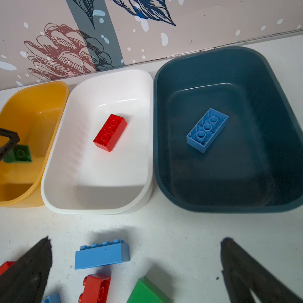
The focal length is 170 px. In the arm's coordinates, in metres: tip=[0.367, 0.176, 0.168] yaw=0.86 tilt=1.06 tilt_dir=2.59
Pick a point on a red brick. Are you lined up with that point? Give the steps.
Red brick: pixel (95, 287)
Where the gripper would land if it went straight down: (168, 256)
Offset right in the image: about -0.084 m
Offset up in the image: about -0.027 m
Image right, in the arm's axes = (cos(yaw), sin(yaw)) = (cos(0.86), sin(0.86)) = (0.652, 0.758)
Image up, in the arm's axes = (-sin(yaw), cos(yaw)) = (-0.758, 0.652)
Move = offset right * image right + offset up * image up = -0.084 * (0.652, 0.758) + (-0.027) * (-0.758, 0.652) = (-0.034, -0.081) m
Target = tip + move = (0.367, 0.176) + (-0.034, -0.081) = (0.333, 0.095) m
Length of the move = sqrt((-0.034)^2 + (-0.081)^2) = 0.088 m
Lined up (within 0.02 m)? 0.088 >= 0.02, so no
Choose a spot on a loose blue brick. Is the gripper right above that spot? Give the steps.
Loose blue brick: pixel (102, 255)
Where the gripper would land if it went straight down: (168, 256)
Offset right in the image: about -0.078 m
Offset up in the image: about 0.002 m
Image right, in the arm's axes = (cos(yaw), sin(yaw)) = (cos(0.86), sin(0.86)) = (0.652, 0.758)
Image up, in the arm's axes = (-sin(yaw), cos(yaw)) = (-0.758, 0.652)
Move = offset right * image right + offset up * image up = -0.078 * (0.652, 0.758) + 0.002 * (-0.758, 0.652) = (-0.052, -0.058) m
Target = tip + move = (0.367, 0.176) + (-0.052, -0.058) = (0.315, 0.118) m
Length of the move = sqrt((-0.052)^2 + (-0.058)^2) = 0.078 m
Lined up (within 0.02 m)? 0.078 >= 0.02, so no
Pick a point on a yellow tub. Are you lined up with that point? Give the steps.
Yellow tub: pixel (41, 94)
Where the gripper would land if it went straight down: (168, 256)
Offset right in the image: about -0.246 m
Offset up in the image: about 0.301 m
Image right, in the arm's axes = (cos(yaw), sin(yaw)) = (cos(0.86), sin(0.86)) = (0.652, 0.758)
Image up, in the arm's axes = (-sin(yaw), cos(yaw)) = (-0.758, 0.652)
Move = offset right * image right + offset up * image up = -0.246 * (0.652, 0.758) + 0.301 * (-0.758, 0.652) = (-0.389, 0.010) m
Target = tip + move = (0.367, 0.176) + (-0.389, 0.010) = (-0.022, 0.186) m
Length of the move = sqrt((-0.389)^2 + 0.010^2) = 0.389 m
Lined up (within 0.02 m)? 0.389 >= 0.02, so no
